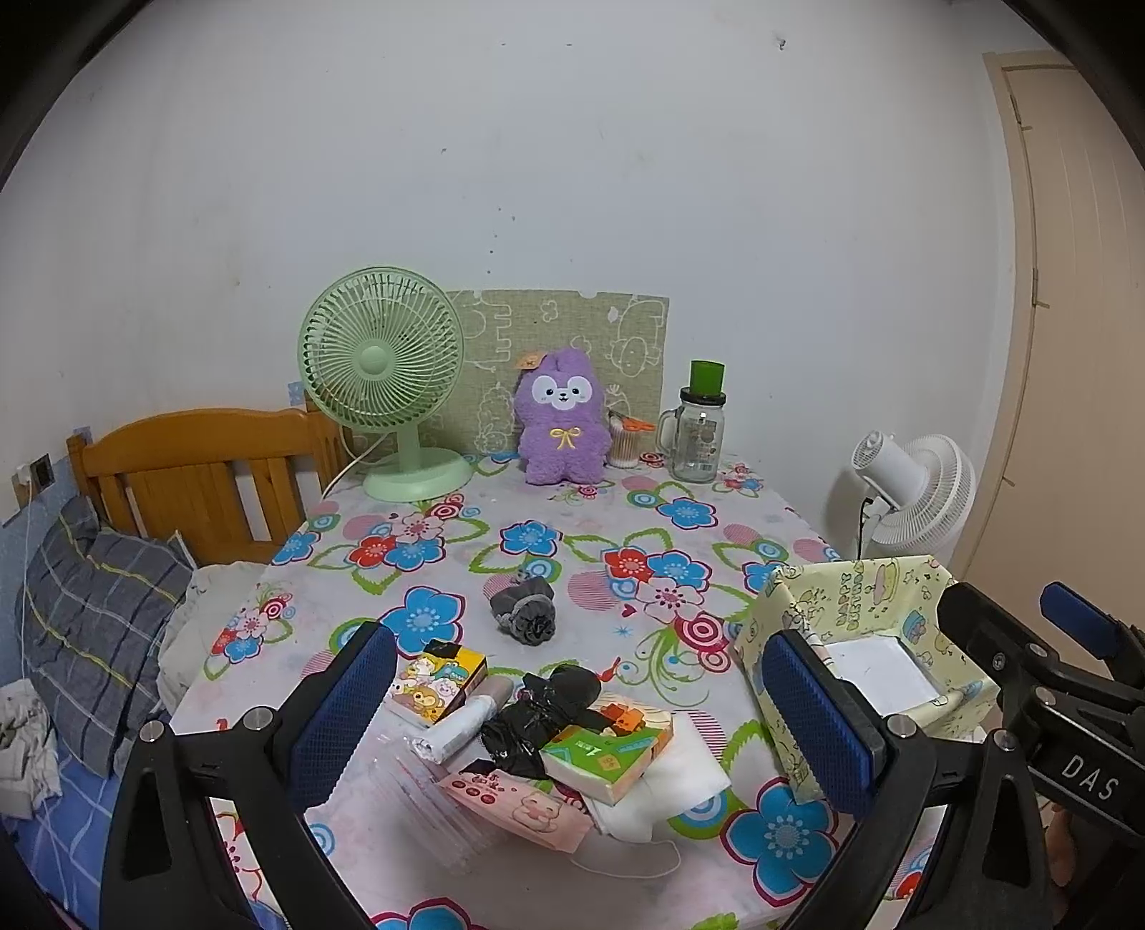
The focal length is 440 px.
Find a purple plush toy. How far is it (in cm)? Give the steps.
Pixel: (562, 419)
Edges: (519, 423), (605, 412)
Span in pixels = √((605 - 519)² + (423 - 412)²) = 87 px
Physical span ≈ 13.5 cm
Depth = focal length × physical span / span in pixels = 440 × 13.5 / 87 = 68.3 cm
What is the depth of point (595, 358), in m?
0.73
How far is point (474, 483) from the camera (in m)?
0.66
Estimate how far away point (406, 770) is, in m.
0.24
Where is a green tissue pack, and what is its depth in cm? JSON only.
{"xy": [609, 750], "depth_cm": 22.8}
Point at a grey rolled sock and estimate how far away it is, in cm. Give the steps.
Pixel: (526, 611)
Edges: (498, 626), (552, 600)
Span in pixels = √((552 - 498)² + (626 - 600)²) = 60 px
Physical span ≈ 5.2 cm
Depth = focal length × physical span / span in pixels = 440 × 5.2 / 60 = 38.1 cm
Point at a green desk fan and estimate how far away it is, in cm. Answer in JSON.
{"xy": [386, 378], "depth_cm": 48.2}
